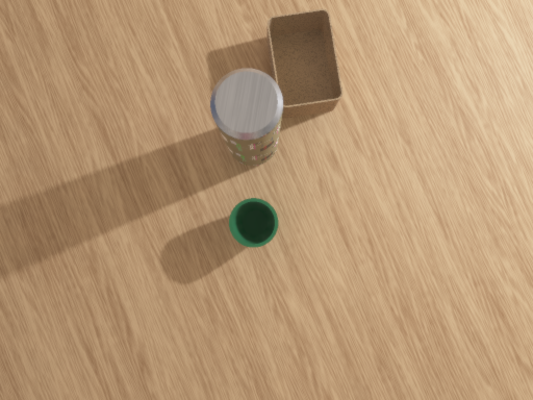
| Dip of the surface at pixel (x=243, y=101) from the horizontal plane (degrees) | 0 deg |
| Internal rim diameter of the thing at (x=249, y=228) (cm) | 4 centimeters |
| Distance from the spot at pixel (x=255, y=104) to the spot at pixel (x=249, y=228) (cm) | 16 centimeters |
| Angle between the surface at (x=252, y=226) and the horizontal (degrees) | 0 deg |
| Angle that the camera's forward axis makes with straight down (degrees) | 4 deg |
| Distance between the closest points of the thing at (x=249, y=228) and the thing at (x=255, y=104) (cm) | 4 centimeters |
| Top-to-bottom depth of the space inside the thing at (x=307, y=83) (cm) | 4 centimeters |
